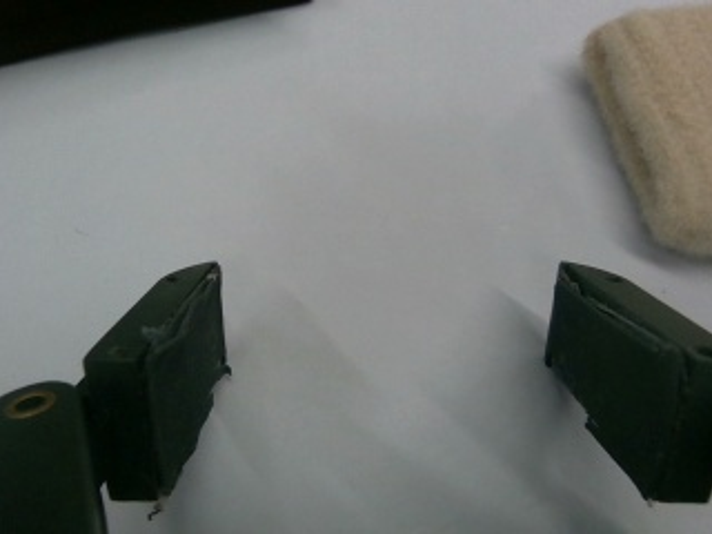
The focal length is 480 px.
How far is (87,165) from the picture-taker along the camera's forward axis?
0.436ft

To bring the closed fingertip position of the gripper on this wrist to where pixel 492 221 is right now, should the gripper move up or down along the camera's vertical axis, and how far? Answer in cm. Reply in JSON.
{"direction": "up", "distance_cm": 2.0}

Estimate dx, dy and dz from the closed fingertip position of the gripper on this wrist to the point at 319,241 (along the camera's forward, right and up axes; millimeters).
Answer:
(9, -16, 15)

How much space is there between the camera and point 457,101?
5.72 inches

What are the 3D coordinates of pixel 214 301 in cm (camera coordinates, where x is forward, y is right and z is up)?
(8.7, -2.6, -0.6)

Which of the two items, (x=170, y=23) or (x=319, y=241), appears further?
(x=170, y=23)

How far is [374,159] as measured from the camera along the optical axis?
13.4 cm

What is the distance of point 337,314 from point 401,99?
0.072 m

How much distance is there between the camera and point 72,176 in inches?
5.16

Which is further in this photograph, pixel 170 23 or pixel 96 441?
pixel 170 23

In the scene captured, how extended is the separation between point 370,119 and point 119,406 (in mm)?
107

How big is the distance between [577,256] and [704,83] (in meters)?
0.056

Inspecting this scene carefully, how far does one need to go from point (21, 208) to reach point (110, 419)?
0.093 m

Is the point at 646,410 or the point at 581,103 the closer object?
the point at 646,410

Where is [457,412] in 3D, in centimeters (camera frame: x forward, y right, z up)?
(10.2, 2.1, -3.1)

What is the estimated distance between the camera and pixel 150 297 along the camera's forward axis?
78mm

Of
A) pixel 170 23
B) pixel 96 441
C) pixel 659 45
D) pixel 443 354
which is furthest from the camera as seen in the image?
pixel 170 23

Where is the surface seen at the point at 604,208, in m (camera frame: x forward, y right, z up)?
(0.127, 0.065, 0.015)

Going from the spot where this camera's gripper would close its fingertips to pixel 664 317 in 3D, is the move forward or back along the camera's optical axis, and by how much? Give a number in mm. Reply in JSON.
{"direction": "back", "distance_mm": 41}

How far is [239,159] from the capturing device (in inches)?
5.27

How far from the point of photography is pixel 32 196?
12.8 centimetres

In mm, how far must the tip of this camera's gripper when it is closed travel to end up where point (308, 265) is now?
21

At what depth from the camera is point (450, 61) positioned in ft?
0.506

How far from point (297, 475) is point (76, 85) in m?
0.135

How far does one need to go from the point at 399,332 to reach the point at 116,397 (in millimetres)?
64

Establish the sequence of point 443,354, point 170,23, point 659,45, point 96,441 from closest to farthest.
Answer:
point 96,441 < point 443,354 < point 659,45 < point 170,23

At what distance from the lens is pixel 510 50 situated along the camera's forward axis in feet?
0.517
